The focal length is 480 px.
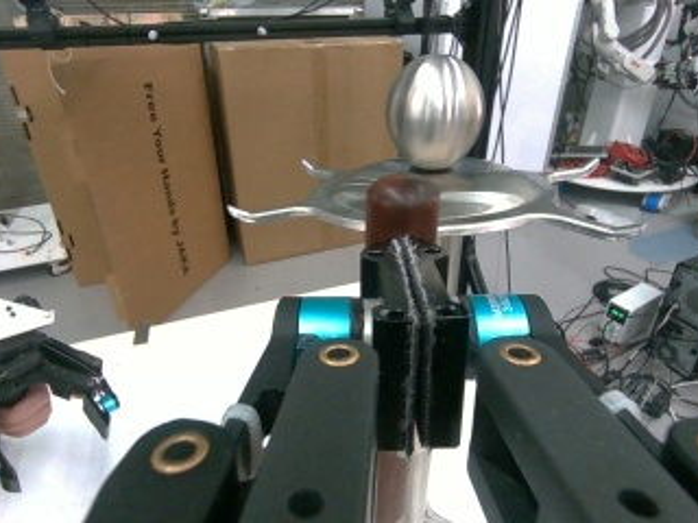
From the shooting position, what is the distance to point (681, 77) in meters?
2.378

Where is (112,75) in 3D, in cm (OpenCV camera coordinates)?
(-66.2, -52.3, 132.1)

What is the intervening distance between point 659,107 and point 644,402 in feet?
7.372

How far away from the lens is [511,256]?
2.158m

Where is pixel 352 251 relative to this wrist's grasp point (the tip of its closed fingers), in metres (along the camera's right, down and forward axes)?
(0.006, -0.051, 2.041)

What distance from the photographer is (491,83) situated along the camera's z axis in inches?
52.24

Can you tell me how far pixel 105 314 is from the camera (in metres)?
1.755

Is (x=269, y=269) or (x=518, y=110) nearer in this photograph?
(x=269, y=269)

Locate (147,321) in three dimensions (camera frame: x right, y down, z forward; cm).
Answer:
(-69.6, 20.7, 163.7)

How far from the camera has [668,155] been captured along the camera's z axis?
2.693 m

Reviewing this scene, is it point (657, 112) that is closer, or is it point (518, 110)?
point (518, 110)

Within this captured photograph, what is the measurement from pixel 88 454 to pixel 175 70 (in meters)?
1.379

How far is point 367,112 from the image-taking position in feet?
6.452

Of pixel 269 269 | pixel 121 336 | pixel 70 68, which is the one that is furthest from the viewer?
pixel 269 269

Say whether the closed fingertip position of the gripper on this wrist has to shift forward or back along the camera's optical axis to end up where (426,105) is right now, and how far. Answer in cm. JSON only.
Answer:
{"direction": "forward", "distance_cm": 3.2}

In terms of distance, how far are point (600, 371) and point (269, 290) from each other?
3.969 feet

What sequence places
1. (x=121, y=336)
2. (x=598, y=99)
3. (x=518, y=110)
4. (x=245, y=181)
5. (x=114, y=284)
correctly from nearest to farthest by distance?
(x=121, y=336) → (x=114, y=284) → (x=245, y=181) → (x=518, y=110) → (x=598, y=99)

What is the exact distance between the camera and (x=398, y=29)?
4.011 feet

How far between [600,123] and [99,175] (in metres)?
2.624

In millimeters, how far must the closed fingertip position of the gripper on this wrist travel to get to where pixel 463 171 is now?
68

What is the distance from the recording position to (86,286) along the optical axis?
6.281 feet

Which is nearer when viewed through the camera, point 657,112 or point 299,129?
point 299,129

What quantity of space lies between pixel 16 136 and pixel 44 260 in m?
1.089

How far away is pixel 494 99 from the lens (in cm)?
133.4

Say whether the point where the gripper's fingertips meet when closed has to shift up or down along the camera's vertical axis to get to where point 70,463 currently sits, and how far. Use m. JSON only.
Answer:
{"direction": "down", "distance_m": 0.216}

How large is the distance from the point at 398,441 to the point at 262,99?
181.4 centimetres

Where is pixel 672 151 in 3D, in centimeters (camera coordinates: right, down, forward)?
(187.6, -63.9, 271.0)
